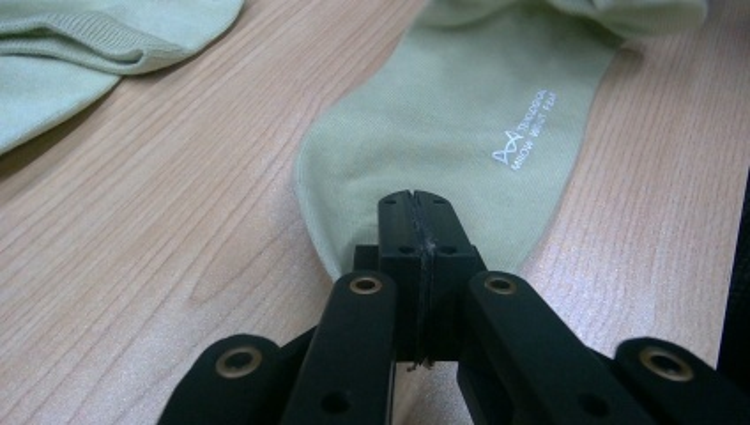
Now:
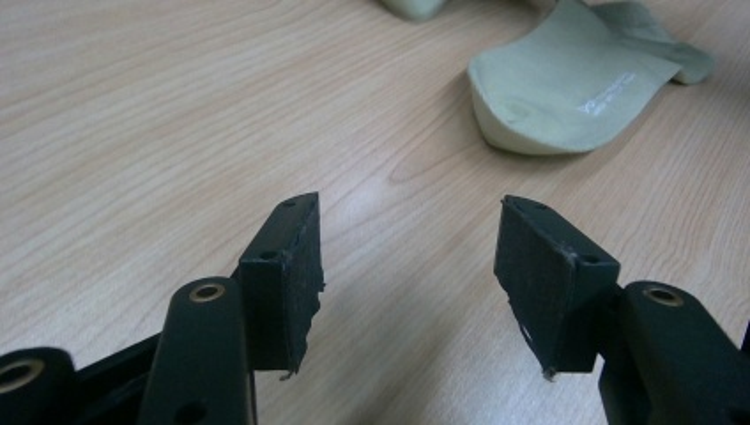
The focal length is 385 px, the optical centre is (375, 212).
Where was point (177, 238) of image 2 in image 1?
out of view
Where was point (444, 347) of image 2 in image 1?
out of view
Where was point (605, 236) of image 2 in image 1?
hidden
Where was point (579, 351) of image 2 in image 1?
on the gripper
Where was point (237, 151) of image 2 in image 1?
out of view
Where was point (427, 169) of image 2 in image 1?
[246, 266]
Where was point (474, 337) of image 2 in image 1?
out of view
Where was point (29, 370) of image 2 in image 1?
on the gripper
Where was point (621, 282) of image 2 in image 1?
hidden
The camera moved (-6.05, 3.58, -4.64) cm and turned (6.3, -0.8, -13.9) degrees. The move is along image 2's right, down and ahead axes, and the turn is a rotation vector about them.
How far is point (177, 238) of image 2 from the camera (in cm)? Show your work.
In image 1: out of view, so can't triangulate
Estimated depth ≈ 12.4 cm
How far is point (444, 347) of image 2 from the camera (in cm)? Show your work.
In image 1: out of view, so can't triangulate
Estimated depth ≈ 11.5 cm
